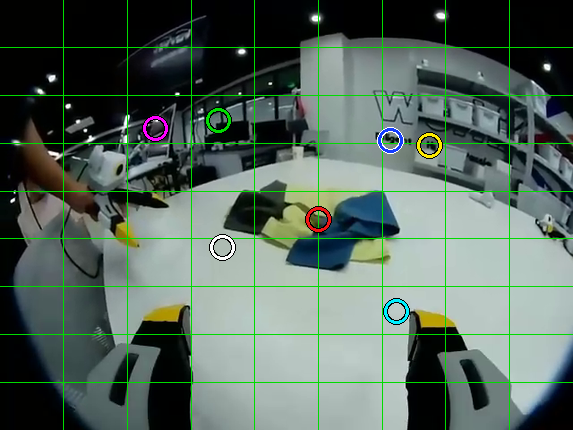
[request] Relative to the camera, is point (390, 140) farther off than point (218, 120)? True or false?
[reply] false
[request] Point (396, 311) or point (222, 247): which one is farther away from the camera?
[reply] point (222, 247)
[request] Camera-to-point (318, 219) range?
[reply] 1.2 feet
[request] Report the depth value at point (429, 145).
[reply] 6.1 feet
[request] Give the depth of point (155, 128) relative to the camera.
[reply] 2.2 feet
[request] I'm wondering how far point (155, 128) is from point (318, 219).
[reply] 3.1 feet
